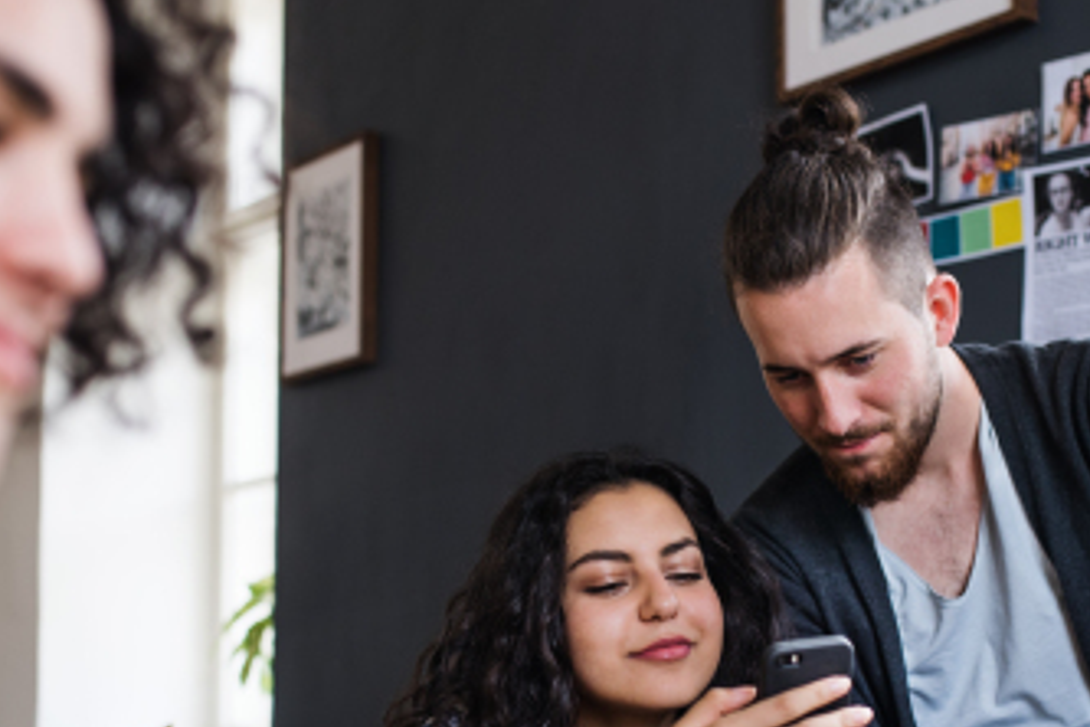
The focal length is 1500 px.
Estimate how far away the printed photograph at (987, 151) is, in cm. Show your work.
Edges: (939, 157), (1035, 157)
Physical size ~ 13.2 cm
Size in the image = 1035 - 939 = 96 px
Depth = focal length * physical size / size in the image = 1500 * 13.2 / 96 = 206.2 cm
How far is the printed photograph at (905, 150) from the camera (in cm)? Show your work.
Edges: (915, 104), (915, 204)
Physical size ~ 14.3 cm
Size in the image = 204 - 104 = 100 px
Depth = focal length * physical size / size in the image = 1500 * 14.3 / 100 = 214.5 cm
